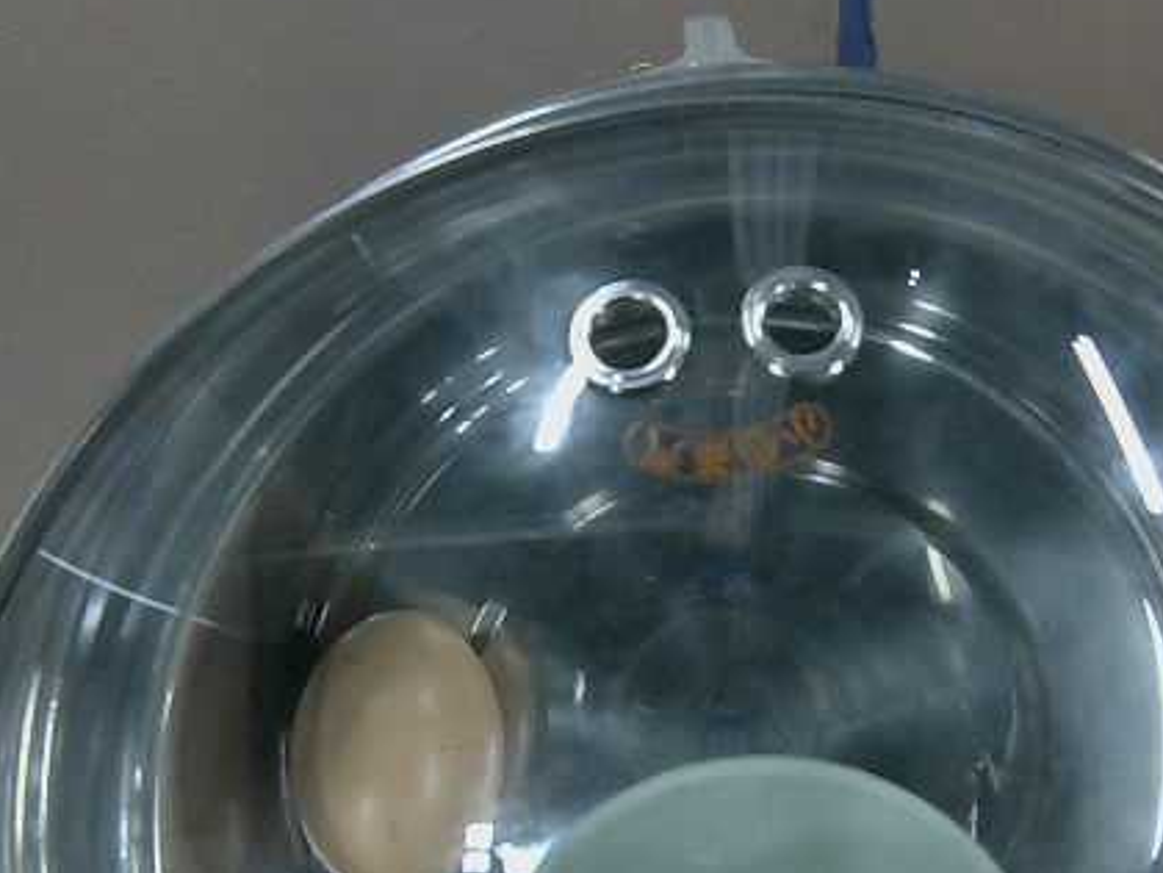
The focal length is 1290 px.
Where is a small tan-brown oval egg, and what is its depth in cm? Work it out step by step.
Location: (400, 716)
Endpoints: (292, 755), (499, 755)
Apparent size = 499 - 292 = 207 px
Physical size ≈ 4.1 cm
Distance = focal length · physical size / apparent size = 1290 · 4.1 / 207 = 25.6 cm
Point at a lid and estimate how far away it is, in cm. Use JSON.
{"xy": [857, 422], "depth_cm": 25.4}
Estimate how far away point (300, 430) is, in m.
0.214
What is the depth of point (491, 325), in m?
0.227
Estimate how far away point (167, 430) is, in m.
0.196
